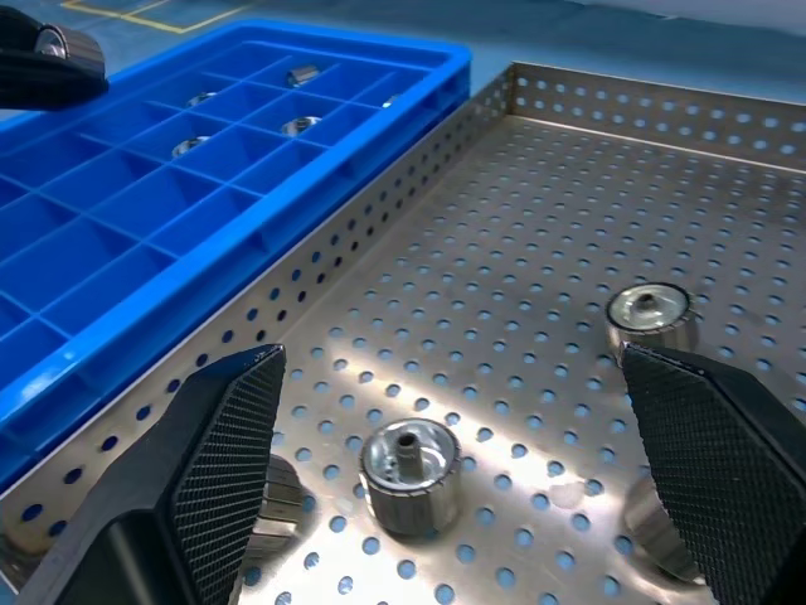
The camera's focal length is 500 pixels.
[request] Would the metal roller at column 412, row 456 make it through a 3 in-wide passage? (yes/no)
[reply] yes
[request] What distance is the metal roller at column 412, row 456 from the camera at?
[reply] approximately 7.3 in
